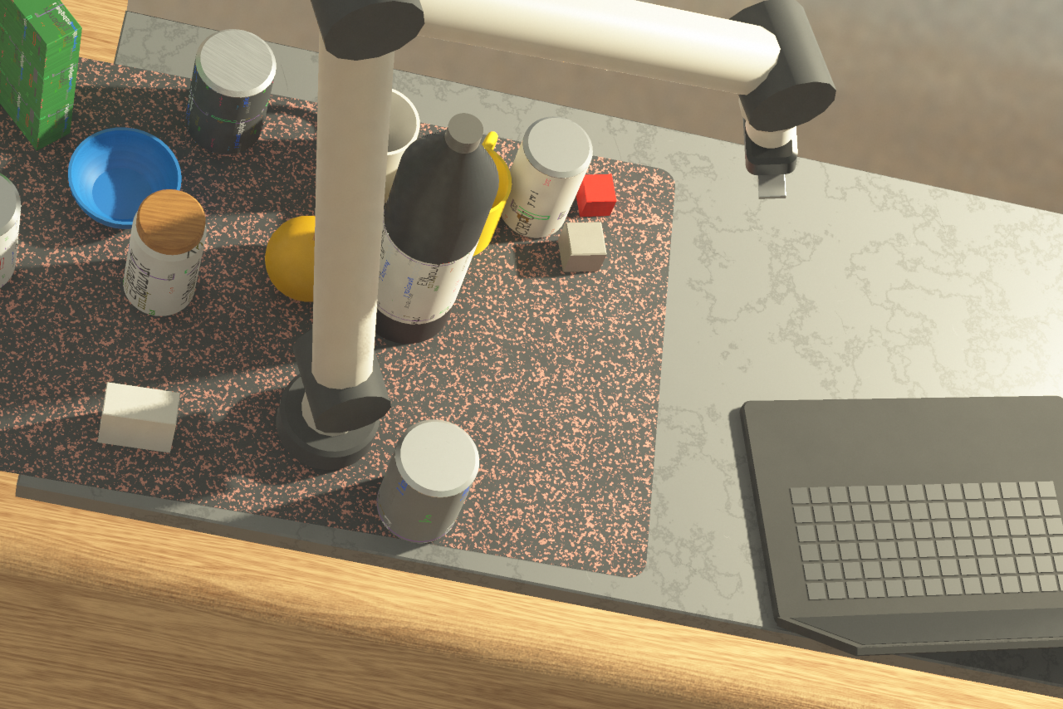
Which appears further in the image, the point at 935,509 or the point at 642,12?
the point at 935,509

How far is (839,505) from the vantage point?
252.6 centimetres

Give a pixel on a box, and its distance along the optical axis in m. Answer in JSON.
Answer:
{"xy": [139, 417], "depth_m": 2.365}

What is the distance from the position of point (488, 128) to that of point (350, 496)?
16.63 inches

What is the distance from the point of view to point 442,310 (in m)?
2.483

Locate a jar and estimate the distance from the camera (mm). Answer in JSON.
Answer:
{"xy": [164, 252], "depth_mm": 2375}

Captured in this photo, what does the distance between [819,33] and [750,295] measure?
0.326 m

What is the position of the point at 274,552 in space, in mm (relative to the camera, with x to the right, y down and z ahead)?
(-315, 243, 3340)

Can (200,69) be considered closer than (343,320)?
No

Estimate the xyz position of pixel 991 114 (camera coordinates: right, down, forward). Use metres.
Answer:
(0.486, -0.253, 2.876)

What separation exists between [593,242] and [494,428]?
8.27 inches

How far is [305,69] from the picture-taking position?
8.642ft

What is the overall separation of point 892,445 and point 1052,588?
0.199m

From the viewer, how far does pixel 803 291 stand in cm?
263.8

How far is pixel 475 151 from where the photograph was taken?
2284 millimetres

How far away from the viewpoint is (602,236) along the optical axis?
257.6 cm

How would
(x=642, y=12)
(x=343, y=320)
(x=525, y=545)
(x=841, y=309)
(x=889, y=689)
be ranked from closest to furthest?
(x=642, y=12) < (x=343, y=320) < (x=525, y=545) < (x=841, y=309) < (x=889, y=689)

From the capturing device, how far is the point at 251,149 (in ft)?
8.465

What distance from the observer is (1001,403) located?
8.575ft
